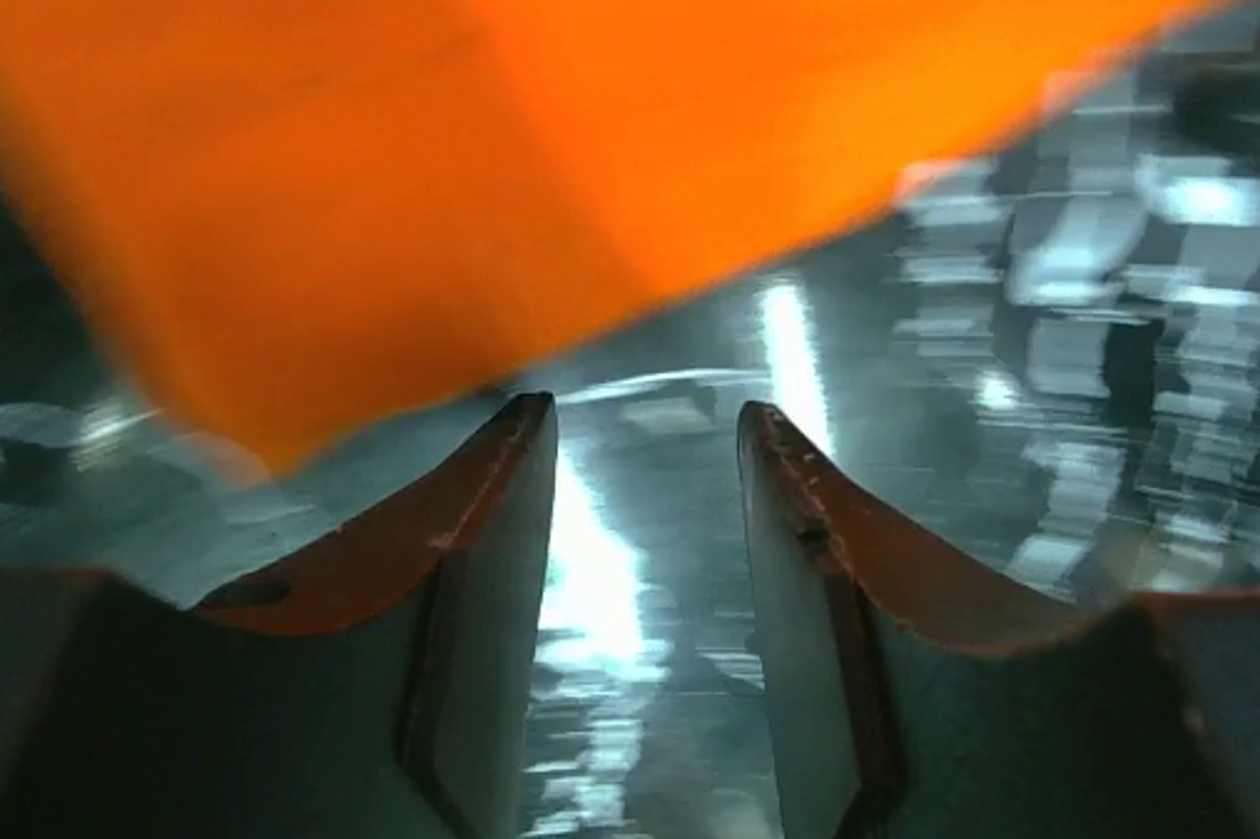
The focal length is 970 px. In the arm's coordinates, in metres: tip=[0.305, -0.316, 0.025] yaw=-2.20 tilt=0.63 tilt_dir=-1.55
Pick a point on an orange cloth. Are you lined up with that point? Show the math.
Orange cloth: pixel (397, 38)
Spot straight below the gripper: (604, 384)
Gap right in the image ≈ -0.033 m
Gap up in the image ≈ 0.064 m
Image right, in the arm's axes = (cos(yaw), sin(yaw)) = (cos(-2.20), sin(-2.20)) = (-0.589, -0.808)
Image up, in the arm's axes = (-sin(yaw), cos(yaw)) = (0.808, -0.589)
Move = gap right × image right + gap up × image up = -0.033 × (-0.589, -0.808) + 0.064 × (0.808, -0.589) = (0.071, -0.011) m
New position = tip + move = (0.305, -0.316) + (0.071, -0.011) = (0.376, -0.327) m
Length of the move = √(0.071² + (-0.011)²) = 0.072 m
Lined up (within 0.02 m)? 0.072 ≥ 0.02, so no
